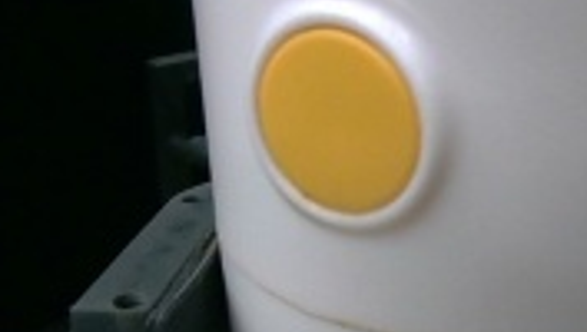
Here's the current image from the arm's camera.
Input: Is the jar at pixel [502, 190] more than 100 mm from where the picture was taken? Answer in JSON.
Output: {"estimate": false}
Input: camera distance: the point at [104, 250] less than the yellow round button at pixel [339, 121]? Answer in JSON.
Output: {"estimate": false}
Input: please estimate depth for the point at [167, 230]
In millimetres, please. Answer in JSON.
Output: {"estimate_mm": 88}
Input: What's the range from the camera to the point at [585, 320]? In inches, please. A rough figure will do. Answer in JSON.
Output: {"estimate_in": 2}
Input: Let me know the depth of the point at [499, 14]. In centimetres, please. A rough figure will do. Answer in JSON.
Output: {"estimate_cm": 5}
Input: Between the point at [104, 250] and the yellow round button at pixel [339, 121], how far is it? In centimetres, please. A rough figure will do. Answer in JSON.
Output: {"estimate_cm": 149}
